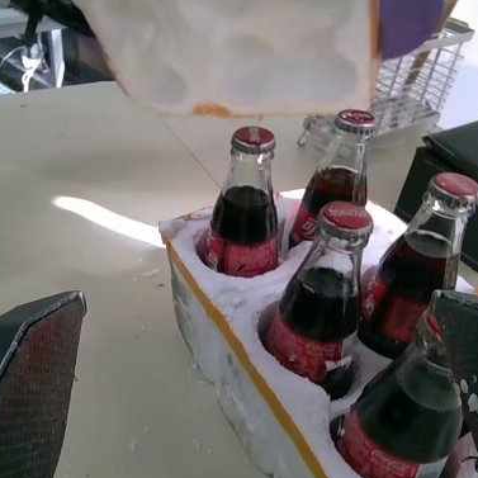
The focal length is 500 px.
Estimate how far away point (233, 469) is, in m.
0.340
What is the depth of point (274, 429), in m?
0.280
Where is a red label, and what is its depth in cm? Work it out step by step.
Pixel: (307, 356)
Opposite edges: (268, 334), (334, 363)
Apparent span = sqrt((334 - 268)^2 + (363 - 334)^2) = 72 px
Actual span: about 4.1 cm
Distance from the camera = focal length * actual span / apparent span = 500 * 4.1 / 72 = 28.5 cm
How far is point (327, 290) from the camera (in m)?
0.262
